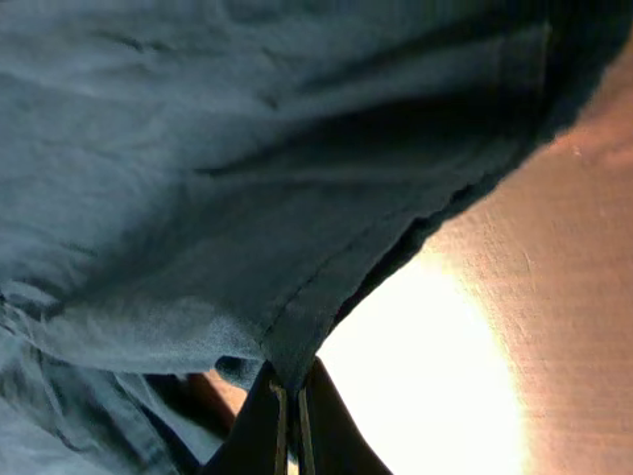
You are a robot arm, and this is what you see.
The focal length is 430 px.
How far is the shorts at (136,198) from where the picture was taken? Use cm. 23.0 cm.
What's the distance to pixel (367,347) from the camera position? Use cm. 20.6 cm.
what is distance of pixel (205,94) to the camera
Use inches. 7.8 in.
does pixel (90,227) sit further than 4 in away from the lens Yes.
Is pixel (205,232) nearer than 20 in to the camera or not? Yes.
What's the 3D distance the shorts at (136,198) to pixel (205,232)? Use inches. 1.9 in.
